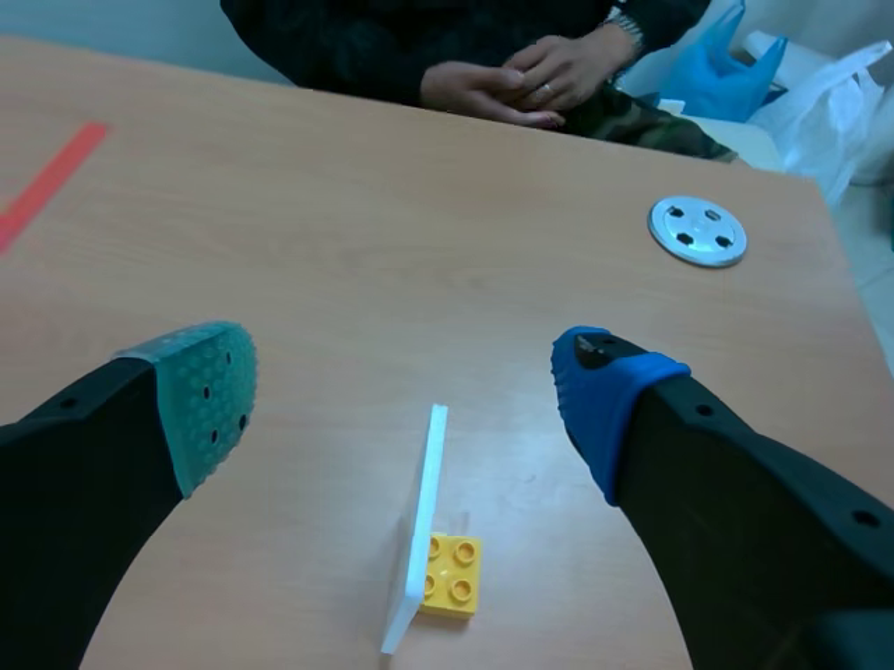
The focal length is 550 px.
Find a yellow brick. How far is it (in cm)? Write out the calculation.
Position in the image: (453, 574)
Edge pixels: (447, 616), (459, 536)
Size in the image = √((459 - 447)² + (616 - 536)²) = 81 px
Real size ≈ 3.5 cm
Depth = focal length × real size / size in the image = 550 × 3.5 / 81 = 23.8 cm
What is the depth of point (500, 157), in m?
0.474
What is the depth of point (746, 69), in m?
1.375
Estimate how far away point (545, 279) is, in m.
0.397
